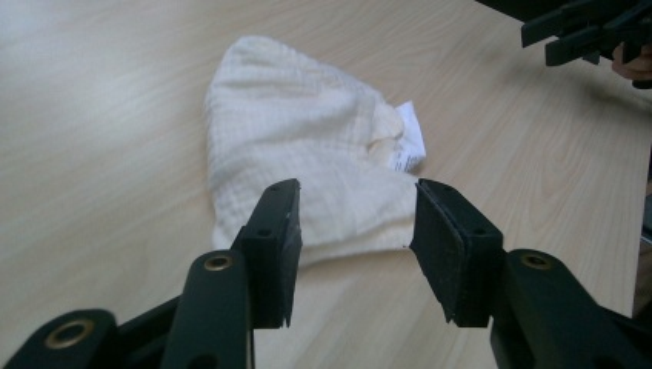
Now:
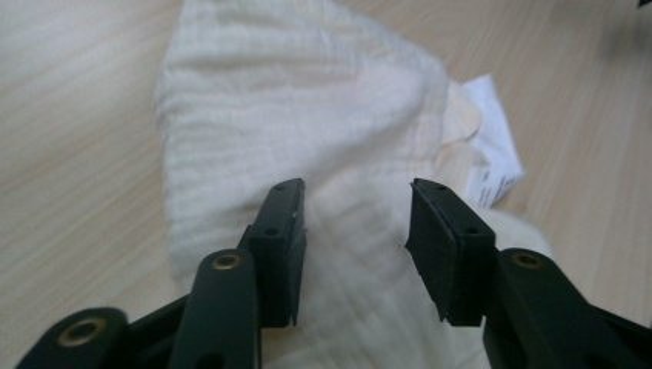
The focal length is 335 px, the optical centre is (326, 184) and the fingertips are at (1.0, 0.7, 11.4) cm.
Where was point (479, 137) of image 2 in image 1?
[403, 138]
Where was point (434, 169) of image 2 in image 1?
[368, 153]
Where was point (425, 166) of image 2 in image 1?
[360, 149]
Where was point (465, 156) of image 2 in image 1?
[389, 145]
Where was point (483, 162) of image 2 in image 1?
[401, 149]
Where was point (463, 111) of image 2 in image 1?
[392, 121]
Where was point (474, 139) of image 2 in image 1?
[400, 139]
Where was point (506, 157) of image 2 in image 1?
[418, 149]
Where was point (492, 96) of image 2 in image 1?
[412, 113]
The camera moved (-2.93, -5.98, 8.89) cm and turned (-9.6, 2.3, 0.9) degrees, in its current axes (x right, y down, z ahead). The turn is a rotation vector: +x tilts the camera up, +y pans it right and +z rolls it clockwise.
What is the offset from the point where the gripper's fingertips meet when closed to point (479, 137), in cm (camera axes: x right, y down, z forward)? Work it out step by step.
Match in image 1: (403, 138)
Lens distortion: small
With the camera's turn undone = (403, 138) rotated by (9.6, -2.3, -0.9) degrees = (390, 78)
Disparity in x = 390 − 479 = -89 px
Pixels from centre = 390 − 326 = 64 px
Depth = (focal length × move right − pixels from centre × move ahead) / disparity = (335 × (-2.93) − 64 × 8.89) / (-89) = (-981.55 − 568.96) / (-89) = -1550.51 / (-89) = 17.4 cm
Right of the camera = (x − centre x) × depth / focal length = (479 − 326) × 17.4 / 335 = 7.9 cm
Down from the camera = (y − centre y) × depth / focal length = (137 − 184) × 17.4 / 335 = -2.4 cm
Offset = (right, down, depth) − fingertips = (7.9, -2.4, 17.4) − (1.0, 0.7, 11.4) = (6.9, -3.1, 6.0) cm
Is that point where the fingertips would close? no
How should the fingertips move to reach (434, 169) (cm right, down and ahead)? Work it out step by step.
Match in image 1: (368, 153)
Lens distortion: small
With the camera's turn undone = (368, 153) rotated by (9.6, -2.3, -0.9) degrees = (354, 95)
Disparity in x = 354 − 434 = -80 px
Pixels from centre = 354 − 326 = 28 px
Depth = (focal length × move right − pixels from centre × move ahead) / disparity = (335 × (-2.93) − 28 × 8.89) / (-80) = (-981.55 − 248.92) / (-80) = -1230.47 / (-80) = 15.4 cm
Right of the camera = (x − centre x) × depth / focal length = (434 − 326) × 15.4 / 335 = 5.0 cm
Down from the camera = (y − centre y) × depth / focal length = (169 − 184) × 15.4 / 335 = -0.7 cm
Offset = (right, down, depth) − fingertips = (5.0, -0.7, 15.4) − (1.0, 0.7, 11.4) = (4.0, -1.4, 4.0) cm
Is that point where the fingertips would close? no
